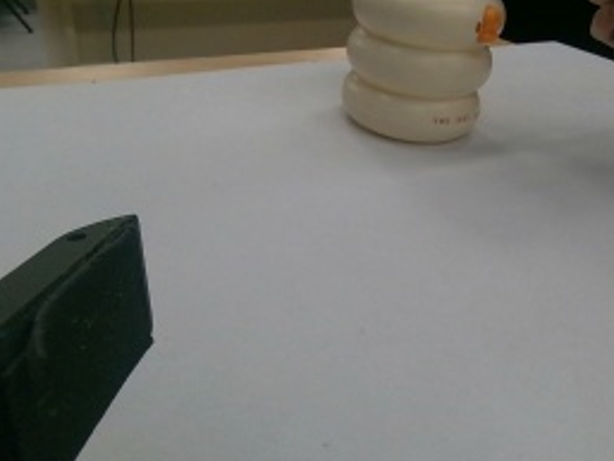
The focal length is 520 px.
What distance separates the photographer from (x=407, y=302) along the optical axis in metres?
0.217

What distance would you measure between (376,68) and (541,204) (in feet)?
0.445

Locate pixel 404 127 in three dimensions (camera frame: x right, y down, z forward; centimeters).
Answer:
(6.6, -6.9, 34.3)

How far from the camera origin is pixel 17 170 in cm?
28.1

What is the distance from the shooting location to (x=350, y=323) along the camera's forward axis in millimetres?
205

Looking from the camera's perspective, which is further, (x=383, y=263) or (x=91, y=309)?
(x=383, y=263)

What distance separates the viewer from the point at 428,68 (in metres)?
0.321

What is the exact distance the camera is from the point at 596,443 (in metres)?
0.165

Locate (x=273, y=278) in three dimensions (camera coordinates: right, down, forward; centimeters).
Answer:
(-1.4, 2.0, 22.5)

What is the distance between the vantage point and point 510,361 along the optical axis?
0.631 feet

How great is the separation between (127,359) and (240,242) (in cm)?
15.6

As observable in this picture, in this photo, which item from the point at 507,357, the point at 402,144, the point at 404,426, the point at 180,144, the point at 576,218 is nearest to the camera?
the point at 404,426

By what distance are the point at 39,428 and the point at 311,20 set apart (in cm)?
177.5

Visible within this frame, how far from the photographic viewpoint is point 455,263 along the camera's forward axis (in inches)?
9.53

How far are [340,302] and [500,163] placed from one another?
0.186 meters

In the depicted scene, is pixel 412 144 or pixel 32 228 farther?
pixel 412 144

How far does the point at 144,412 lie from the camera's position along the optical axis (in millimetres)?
166

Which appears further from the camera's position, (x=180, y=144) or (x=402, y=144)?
(x=402, y=144)

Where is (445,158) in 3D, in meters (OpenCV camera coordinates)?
(0.093, -0.048, 0.339)

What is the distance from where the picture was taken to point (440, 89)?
32.7 cm

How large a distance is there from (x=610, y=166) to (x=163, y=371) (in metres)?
0.330

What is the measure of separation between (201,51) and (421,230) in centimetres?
146.2

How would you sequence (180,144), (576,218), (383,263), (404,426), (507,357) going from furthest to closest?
(180,144) > (576,218) > (383,263) > (507,357) > (404,426)
